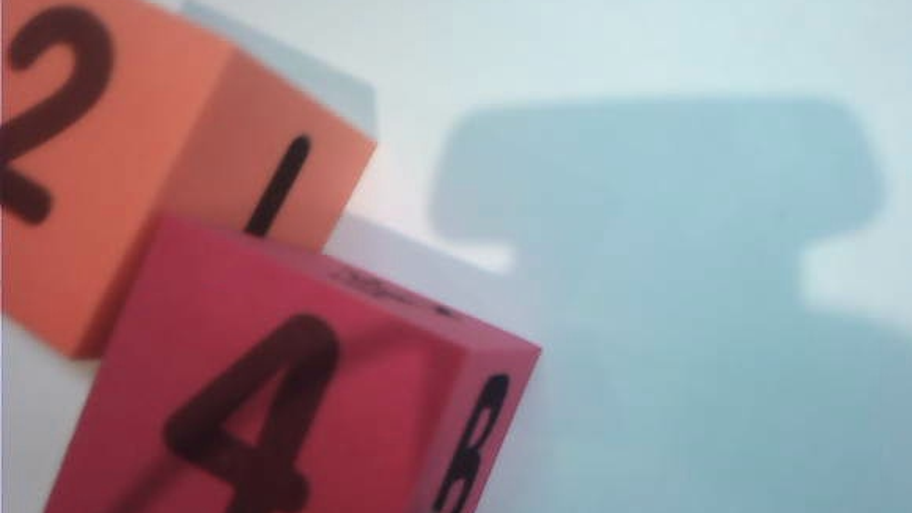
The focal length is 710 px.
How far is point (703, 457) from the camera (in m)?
0.13
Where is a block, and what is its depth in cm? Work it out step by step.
Location: (137, 115)
Endpoints: (41, 335), (195, 27)
Apparent span = sqrt((195 - 41)^2 + (335 - 27)^2) = 344 px
Real span ≈ 4.9 cm
Distance = focal length * real span / apparent span = 710 * 4.9 / 344 = 10.1 cm
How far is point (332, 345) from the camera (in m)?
0.09
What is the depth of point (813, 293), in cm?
12.9
